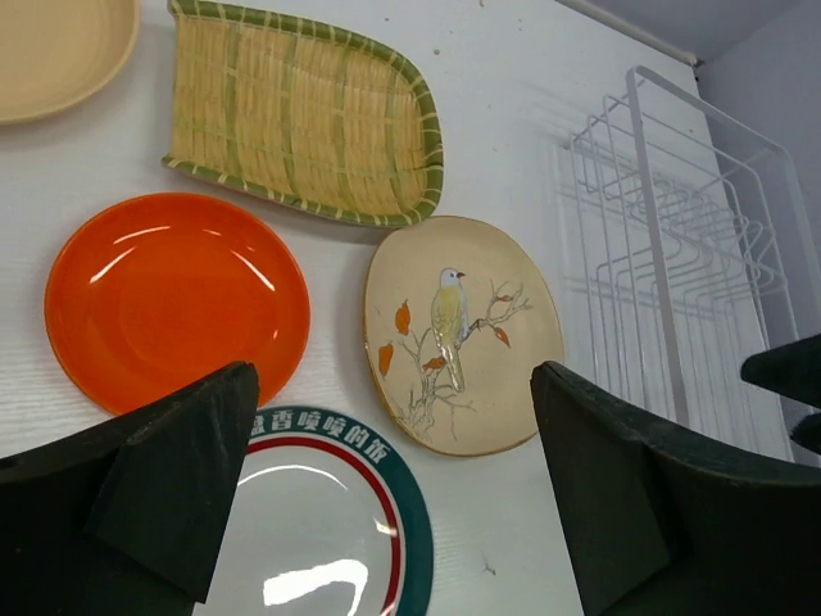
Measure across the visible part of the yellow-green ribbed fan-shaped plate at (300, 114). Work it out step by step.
Real size ≈ 20.4 cm
Edge pixels: (174, 84), (441, 147)
Apparent size = √((441 - 174)² + (147 - 84)²) = 274 px
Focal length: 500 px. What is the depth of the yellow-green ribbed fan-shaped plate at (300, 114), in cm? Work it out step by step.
Depth = focal length · real size / apparent size = 500 · 20.4 / 274 = 37.2 cm
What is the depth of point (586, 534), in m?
0.106
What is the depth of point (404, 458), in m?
0.373
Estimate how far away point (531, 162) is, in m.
0.528
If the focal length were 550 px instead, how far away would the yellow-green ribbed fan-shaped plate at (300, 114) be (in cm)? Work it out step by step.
Depth = focal length · real size / apparent size = 550 · 20.4 / 274 = 40.9 cm
